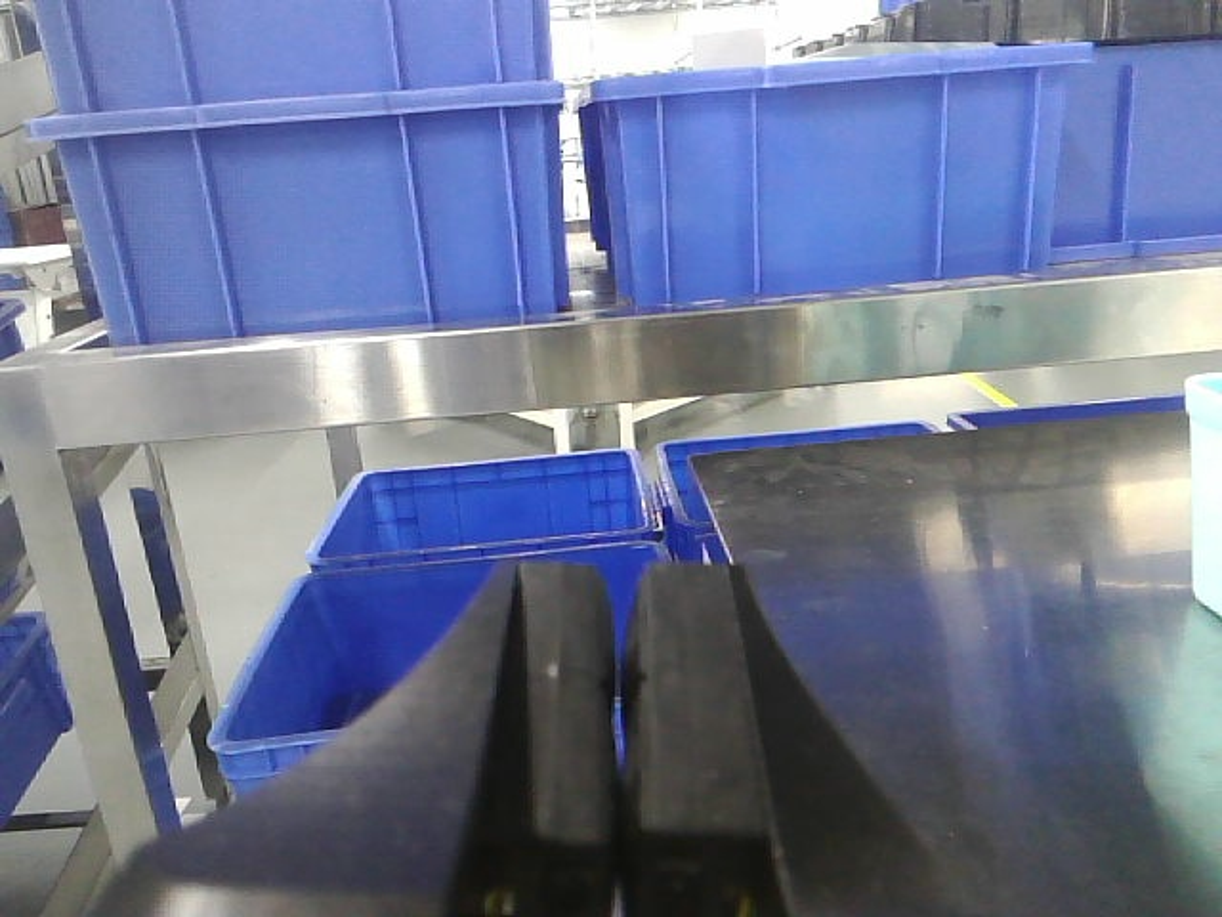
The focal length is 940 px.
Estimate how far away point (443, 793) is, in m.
0.068
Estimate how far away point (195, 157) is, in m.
0.631
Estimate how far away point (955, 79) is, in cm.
66.3
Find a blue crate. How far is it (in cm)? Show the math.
Position in the image: (760, 182)
Edge pixels: (607, 196), (1058, 154)
Size in the image = sqrt((1058 - 607)**2 + (196 - 154)**2) = 453 px
Real size ~ 32.4 cm
Distance from the camera = focal length * real size / size in the image = 940 * 32.4 / 453 = 67.2 cm
